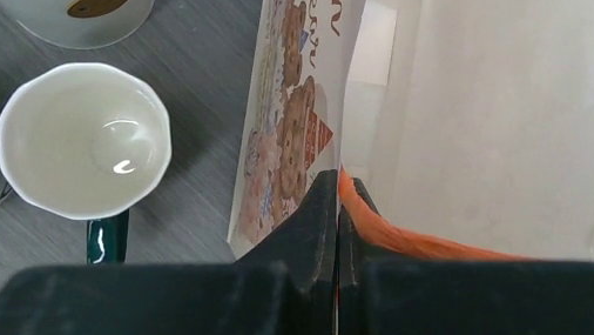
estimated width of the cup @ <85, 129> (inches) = 3.2
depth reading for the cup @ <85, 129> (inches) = 9.6
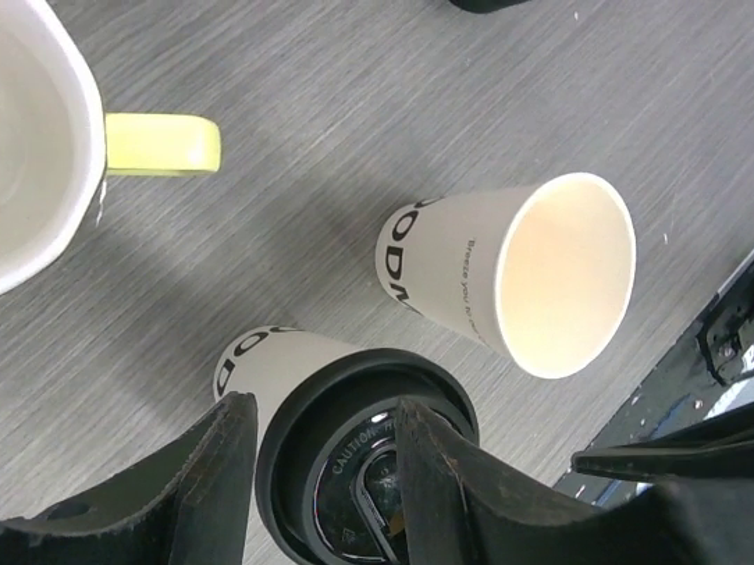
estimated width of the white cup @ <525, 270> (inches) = 4.4
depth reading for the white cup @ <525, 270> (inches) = 10.7
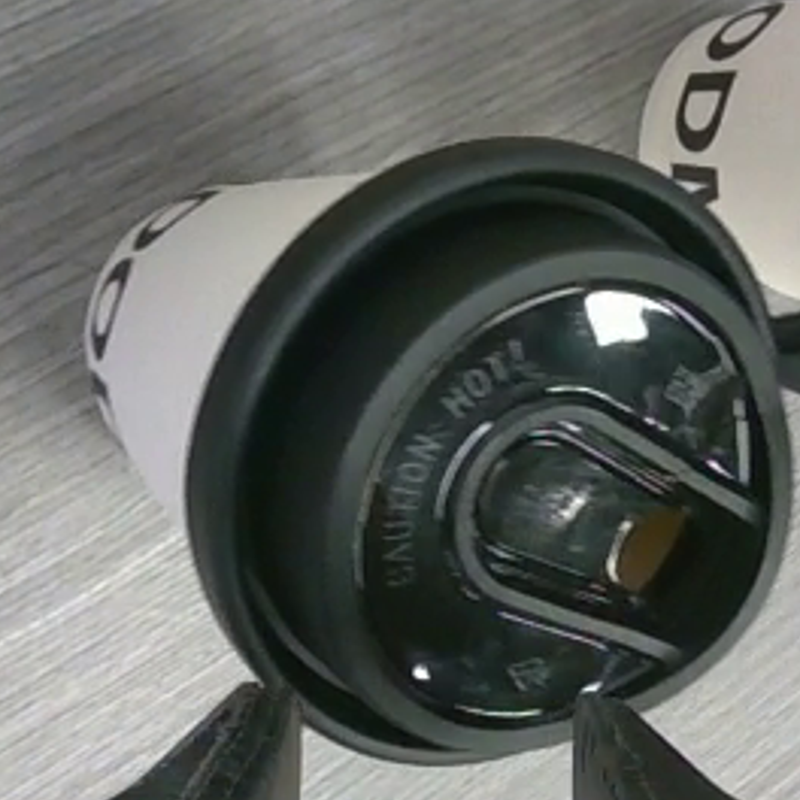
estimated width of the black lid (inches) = 3.1
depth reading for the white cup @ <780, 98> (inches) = 9.7
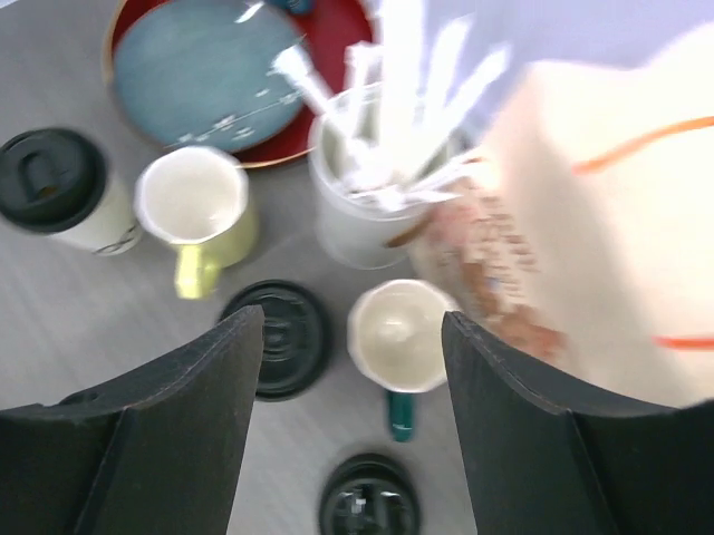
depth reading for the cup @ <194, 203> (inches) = 13.6
